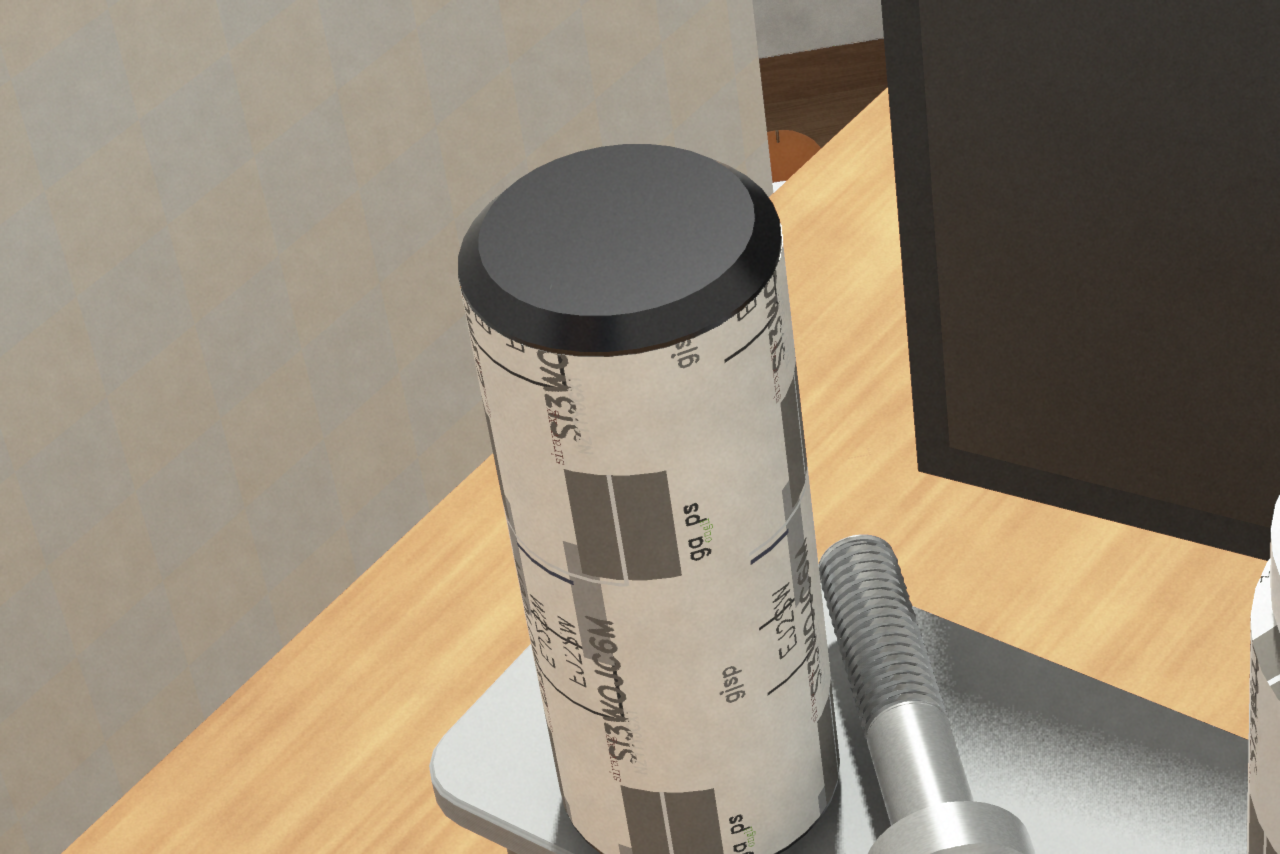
Prompt: Depth of the spot at (x=1176, y=509) from the viewer? [meters]
Response: I'd estimate 0.706 m.

Prompt: Please report the distance between the lens and the can at (x=657, y=496). [meters]
Response: I'd estimate 0.507 m.

Prompt: please estimate depth for the bolt at (x=905, y=711)
[meters]
Response: That's 0.568 m.

Prompt: Is it the case that the spot at (x=280, y=558) lies farther from the camera than the spot at (x=1043, y=316)? (Y/N)
Response: Y.

